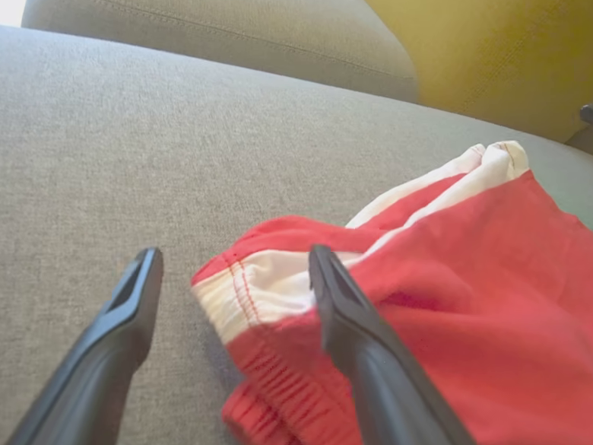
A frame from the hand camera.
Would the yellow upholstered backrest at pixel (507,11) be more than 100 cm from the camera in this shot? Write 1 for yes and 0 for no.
0
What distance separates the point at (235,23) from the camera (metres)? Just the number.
0.447
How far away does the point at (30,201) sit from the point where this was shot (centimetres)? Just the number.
13.1
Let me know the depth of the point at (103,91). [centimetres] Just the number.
19.5
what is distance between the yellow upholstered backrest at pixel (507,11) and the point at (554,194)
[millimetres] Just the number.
343
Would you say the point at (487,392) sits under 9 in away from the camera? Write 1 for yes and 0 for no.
1
